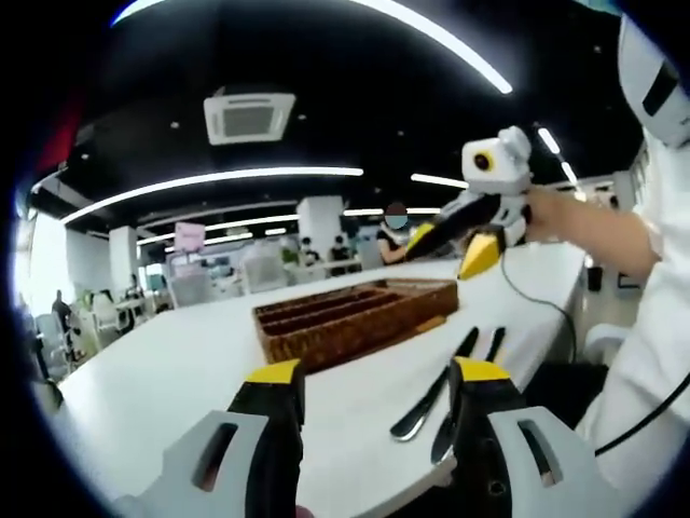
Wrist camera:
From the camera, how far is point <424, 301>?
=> Maybe 1.1 feet.
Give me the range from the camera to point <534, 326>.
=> That's 0.8 feet.
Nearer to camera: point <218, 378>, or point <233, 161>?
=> Point <218, 378> is nearer the lens.
